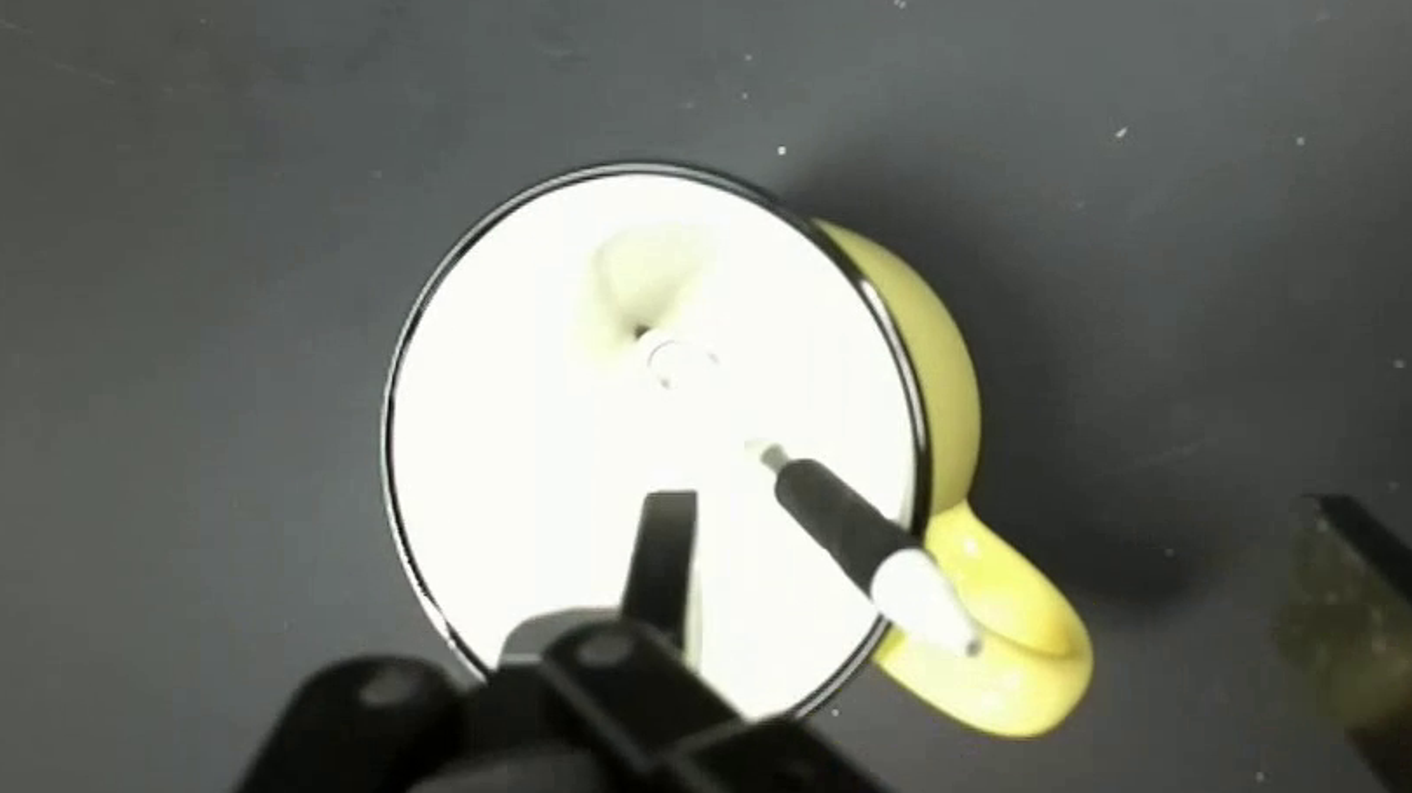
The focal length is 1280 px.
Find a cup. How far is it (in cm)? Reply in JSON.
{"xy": [515, 406], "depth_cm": 24.3}
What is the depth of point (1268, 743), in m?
0.262
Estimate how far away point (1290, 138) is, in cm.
25.0
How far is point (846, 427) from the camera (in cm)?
21.8
